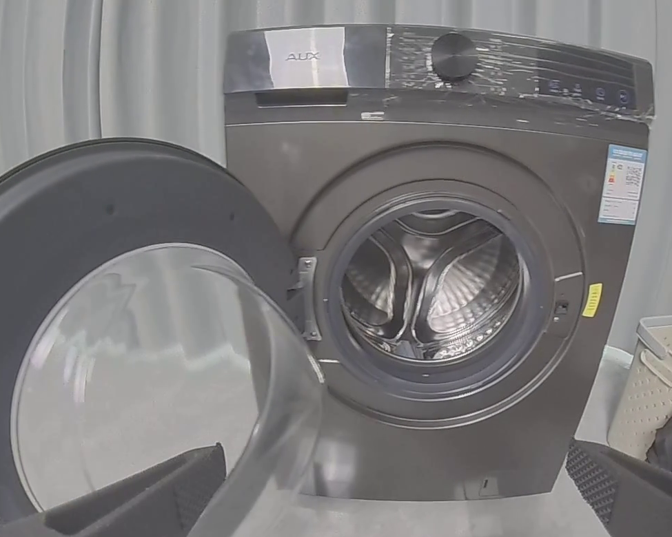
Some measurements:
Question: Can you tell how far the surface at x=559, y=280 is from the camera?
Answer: Close to 18.1 inches.

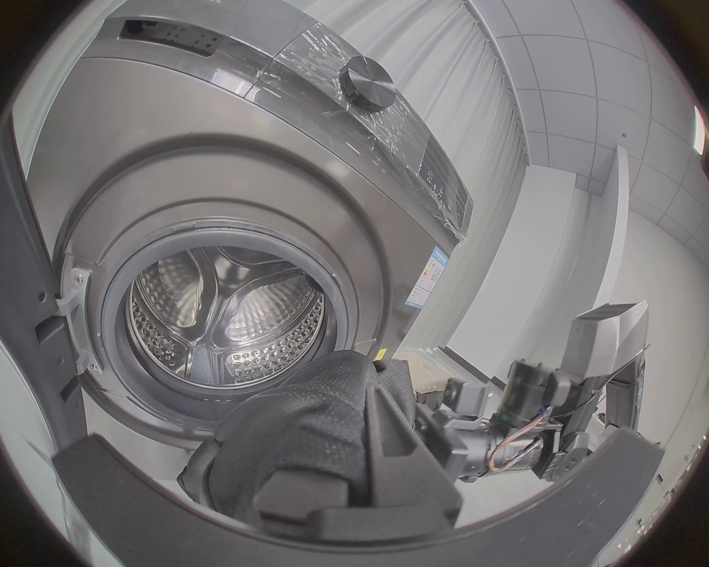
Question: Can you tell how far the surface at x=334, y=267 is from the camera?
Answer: Close to 8.9 inches.

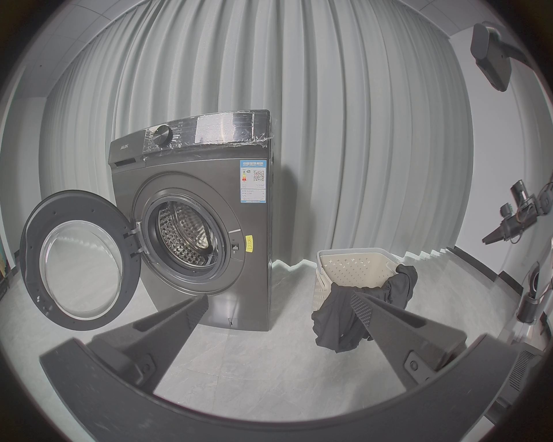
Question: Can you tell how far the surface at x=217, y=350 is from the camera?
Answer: Close to 19.3 inches.

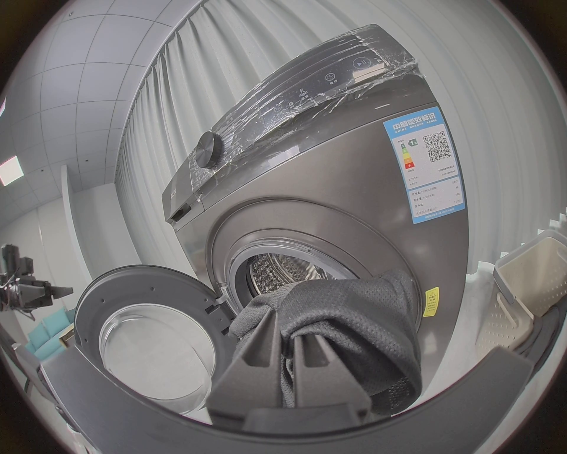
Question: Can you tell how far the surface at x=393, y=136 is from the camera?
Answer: Close to 4.6 inches.

